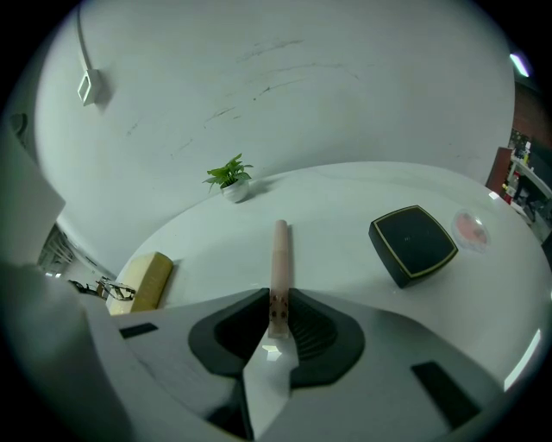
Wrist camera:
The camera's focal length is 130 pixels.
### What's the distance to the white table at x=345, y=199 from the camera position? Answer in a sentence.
I'd say 6.6 inches.

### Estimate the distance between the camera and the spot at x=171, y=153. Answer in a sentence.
The camera is 10.7 inches from the spot at x=171, y=153.

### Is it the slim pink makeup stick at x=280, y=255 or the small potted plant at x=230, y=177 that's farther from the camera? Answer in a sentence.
The small potted plant is farther.

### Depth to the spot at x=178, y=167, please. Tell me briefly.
Estimated at 11.9 inches.

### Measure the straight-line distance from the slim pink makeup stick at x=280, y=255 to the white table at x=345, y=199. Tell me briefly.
~4.6 inches

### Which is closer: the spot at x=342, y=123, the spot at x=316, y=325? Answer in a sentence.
The spot at x=316, y=325 sits closer.

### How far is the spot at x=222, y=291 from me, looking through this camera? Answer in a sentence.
It's 5.5 inches away.

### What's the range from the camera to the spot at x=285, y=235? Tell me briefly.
Roughly 6.1 inches.

